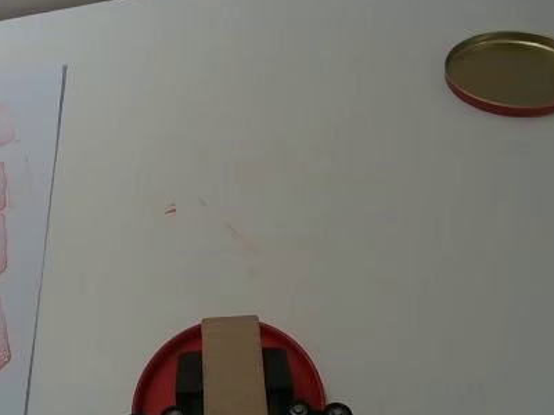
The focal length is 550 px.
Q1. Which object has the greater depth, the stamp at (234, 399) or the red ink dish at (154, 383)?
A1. Between the stamp at (234, 399) and the red ink dish at (154, 383), the more distant from the lens is the red ink dish.

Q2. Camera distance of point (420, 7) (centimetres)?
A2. In camera coordinates, point (420, 7) has a depth of 30.6 centimeters.

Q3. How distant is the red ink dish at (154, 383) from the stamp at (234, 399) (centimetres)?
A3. A straight line from the stamp at (234, 399) to the red ink dish at (154, 383) would be 4.6 centimeters long.

